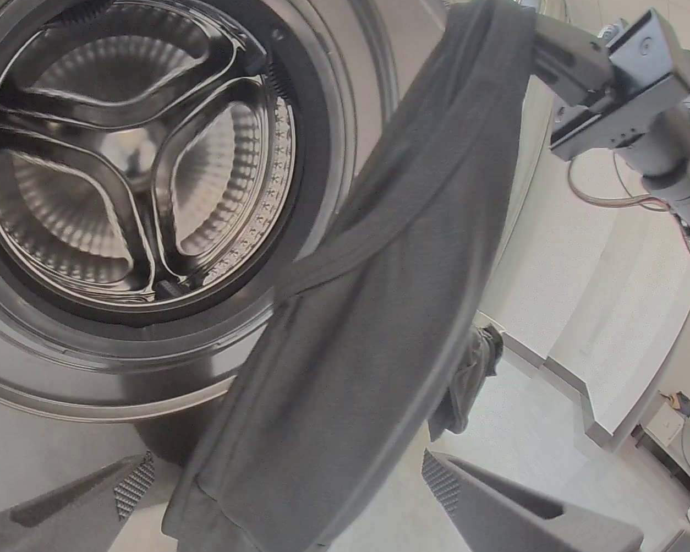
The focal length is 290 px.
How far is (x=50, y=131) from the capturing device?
0.246 metres

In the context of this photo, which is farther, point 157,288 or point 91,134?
point 157,288

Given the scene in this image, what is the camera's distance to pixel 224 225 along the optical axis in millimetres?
515

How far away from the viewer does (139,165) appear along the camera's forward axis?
36.3 centimetres

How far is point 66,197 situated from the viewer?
0.994ft

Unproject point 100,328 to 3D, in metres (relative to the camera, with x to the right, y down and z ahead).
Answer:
(-0.216, 0.042, 0.193)

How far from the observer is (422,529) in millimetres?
462

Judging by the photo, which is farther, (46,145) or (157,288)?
(157,288)

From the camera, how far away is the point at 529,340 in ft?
6.959

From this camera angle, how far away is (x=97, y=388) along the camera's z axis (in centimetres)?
17.5

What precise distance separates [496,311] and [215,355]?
7.919 ft

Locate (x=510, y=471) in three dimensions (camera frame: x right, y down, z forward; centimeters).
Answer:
(57.0, 60.1, 75.4)

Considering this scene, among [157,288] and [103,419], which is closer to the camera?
[103,419]

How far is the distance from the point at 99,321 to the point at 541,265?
8.295 ft

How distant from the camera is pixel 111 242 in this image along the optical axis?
0.385 meters

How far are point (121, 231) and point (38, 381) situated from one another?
1.081ft

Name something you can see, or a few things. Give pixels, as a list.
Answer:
- garment (371, 332)

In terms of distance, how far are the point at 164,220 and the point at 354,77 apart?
0.380m
